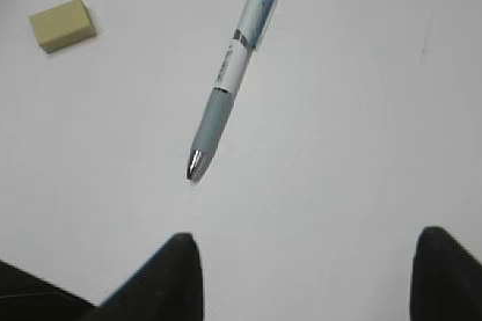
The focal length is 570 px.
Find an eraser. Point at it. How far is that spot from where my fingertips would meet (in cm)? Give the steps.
Where the fingertips would meet: at (309, 274), depth ≈ 12.1 cm
Eraser: at (61, 26), depth ≈ 33.2 cm
Ahead = object depth − fingertip depth = 33.2 − 12.1 = 21.1 cm
Right of the fingertips ≈ -14.6 cm
Down from the fingertips ≈ -10.0 cm
Total distance = √(ahead² + right² + down²) = √(21.1² + (-14.6)² + (-10.0)²) = 27.5 cm
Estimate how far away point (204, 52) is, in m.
0.34
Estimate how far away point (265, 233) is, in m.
0.31
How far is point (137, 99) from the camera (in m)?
0.33
